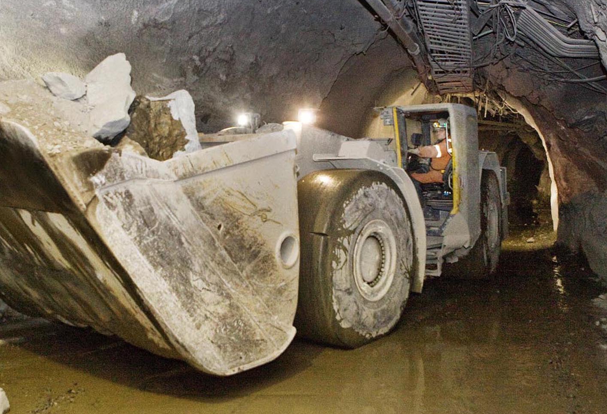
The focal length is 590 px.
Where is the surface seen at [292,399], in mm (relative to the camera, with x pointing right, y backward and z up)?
(-69, -3580, -1142)

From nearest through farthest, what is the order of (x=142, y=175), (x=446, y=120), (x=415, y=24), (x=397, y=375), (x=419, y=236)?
(x=142, y=175)
(x=397, y=375)
(x=419, y=236)
(x=446, y=120)
(x=415, y=24)

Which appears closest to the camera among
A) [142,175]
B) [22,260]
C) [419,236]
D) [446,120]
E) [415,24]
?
[142,175]

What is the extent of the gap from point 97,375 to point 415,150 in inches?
159

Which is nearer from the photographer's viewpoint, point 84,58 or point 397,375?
point 397,375

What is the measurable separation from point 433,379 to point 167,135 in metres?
2.35

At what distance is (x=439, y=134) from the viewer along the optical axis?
266 inches

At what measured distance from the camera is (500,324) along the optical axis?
538cm

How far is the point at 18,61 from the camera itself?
4923mm

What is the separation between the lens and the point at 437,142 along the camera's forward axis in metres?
6.66

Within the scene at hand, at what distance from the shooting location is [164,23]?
245 inches

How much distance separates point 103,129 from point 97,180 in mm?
747

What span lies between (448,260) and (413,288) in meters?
1.71

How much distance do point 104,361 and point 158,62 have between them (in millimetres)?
3473

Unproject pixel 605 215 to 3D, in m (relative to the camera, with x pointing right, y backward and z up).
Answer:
(4.40, -8.97, -0.11)

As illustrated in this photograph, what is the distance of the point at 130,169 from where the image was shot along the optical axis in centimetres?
272

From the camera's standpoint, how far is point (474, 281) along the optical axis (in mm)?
7223

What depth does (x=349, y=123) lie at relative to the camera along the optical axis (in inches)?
419

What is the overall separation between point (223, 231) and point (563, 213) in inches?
349

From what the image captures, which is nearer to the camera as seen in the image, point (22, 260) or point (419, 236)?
point (22, 260)

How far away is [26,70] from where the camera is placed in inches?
196

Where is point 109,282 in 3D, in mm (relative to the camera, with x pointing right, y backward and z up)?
(-973, -2919, -376)

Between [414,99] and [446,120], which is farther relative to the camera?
[414,99]
